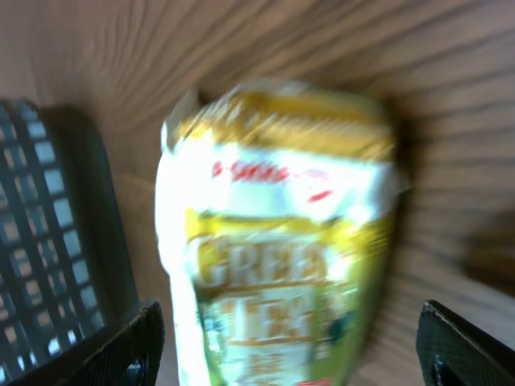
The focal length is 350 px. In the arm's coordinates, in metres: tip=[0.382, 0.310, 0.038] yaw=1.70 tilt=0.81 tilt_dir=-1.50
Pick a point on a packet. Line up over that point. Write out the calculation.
Packet: pixel (282, 257)
Where the gripper would land: (332, 289)
Error right in the picture ≈ -0.012 m
Error up in the picture ≈ 0.011 m
Picture right, in the arm's axes = (cos(yaw), sin(yaw)) = (cos(1.70), sin(1.70)) = (-0.129, 0.992)
Picture up, in the arm's axes = (-sin(yaw), cos(yaw)) = (-0.992, -0.129)
Move = error right * picture right + error up * picture up = -0.012 * (-0.129, 0.992) + 0.011 * (-0.992, -0.129) = (-0.009, -0.013) m
Target = tip + move = (0.382, 0.310) + (-0.009, -0.013) = (0.373, 0.297) m
Length of the move = sqrt((-0.009)^2 + (-0.013)^2) = 0.016 m
Lined up before the move (within 0.02 m)? 0.016 < 0.02, so yes
